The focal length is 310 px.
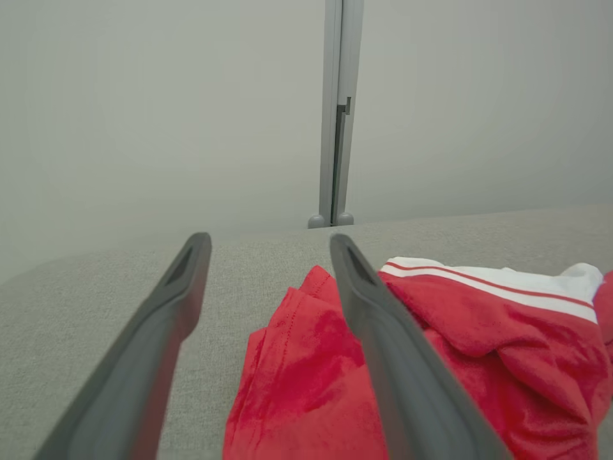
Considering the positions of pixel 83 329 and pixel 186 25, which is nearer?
pixel 83 329

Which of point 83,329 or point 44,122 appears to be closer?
point 83,329

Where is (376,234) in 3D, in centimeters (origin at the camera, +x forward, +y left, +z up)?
(43.1, -9.3, -0.6)

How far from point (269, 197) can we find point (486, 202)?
0.539 meters

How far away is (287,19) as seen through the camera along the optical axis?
20.98 inches

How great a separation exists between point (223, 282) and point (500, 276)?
0.250m

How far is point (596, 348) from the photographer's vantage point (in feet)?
0.617

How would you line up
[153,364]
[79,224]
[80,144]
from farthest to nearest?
1. [79,224]
2. [80,144]
3. [153,364]

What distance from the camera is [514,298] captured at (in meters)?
0.224

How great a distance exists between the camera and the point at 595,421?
0.172 metres

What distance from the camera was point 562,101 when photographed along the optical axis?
0.703 meters

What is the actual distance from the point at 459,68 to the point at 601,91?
0.358 m

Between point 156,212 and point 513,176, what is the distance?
835mm

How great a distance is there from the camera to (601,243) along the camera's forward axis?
0.403 m

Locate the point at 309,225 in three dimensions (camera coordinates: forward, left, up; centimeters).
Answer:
(74.6, -0.6, 1.1)

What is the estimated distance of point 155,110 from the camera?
560 mm

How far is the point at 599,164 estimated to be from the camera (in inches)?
31.61

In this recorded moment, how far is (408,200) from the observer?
0.768 m

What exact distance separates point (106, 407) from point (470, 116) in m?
0.789

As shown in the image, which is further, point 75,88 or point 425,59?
point 425,59

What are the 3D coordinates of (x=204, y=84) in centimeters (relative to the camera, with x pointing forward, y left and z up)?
(55.5, 18.8, 26.9)

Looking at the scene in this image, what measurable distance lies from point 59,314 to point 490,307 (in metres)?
0.375

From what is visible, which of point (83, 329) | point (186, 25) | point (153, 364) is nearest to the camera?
point (153, 364)
